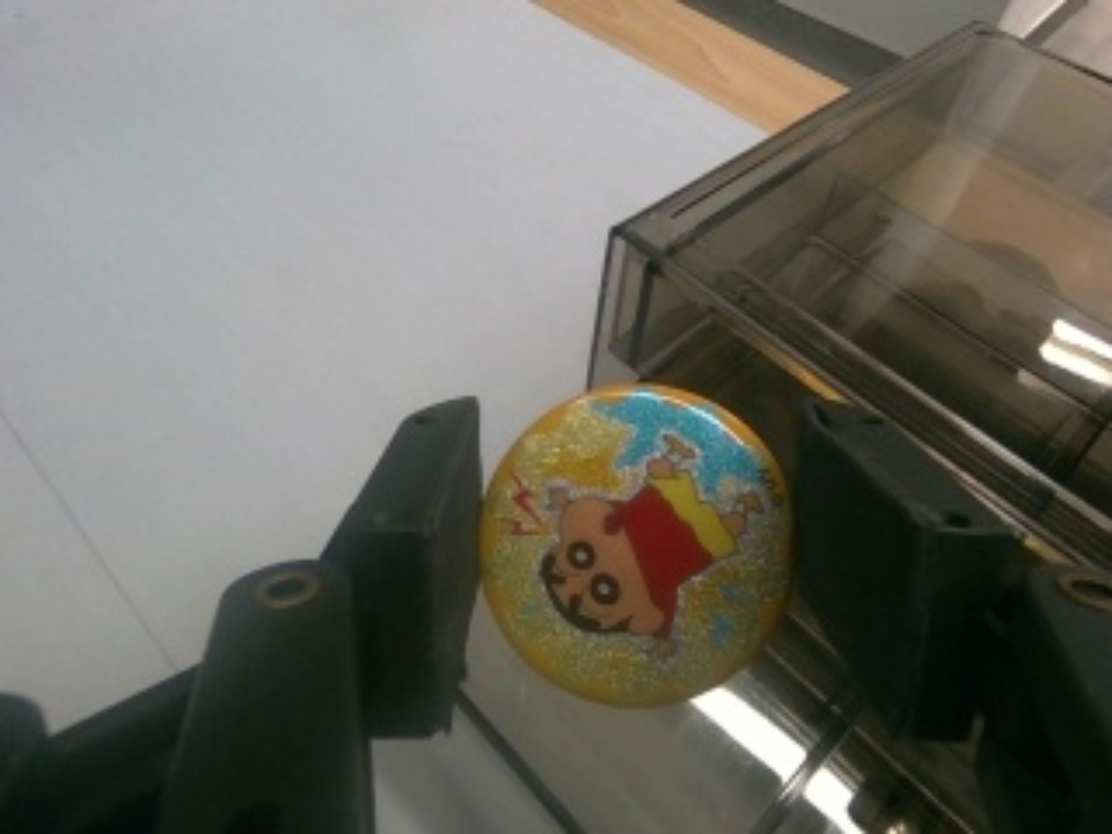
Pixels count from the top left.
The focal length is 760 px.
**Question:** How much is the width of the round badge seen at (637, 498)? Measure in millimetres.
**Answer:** ~35 mm

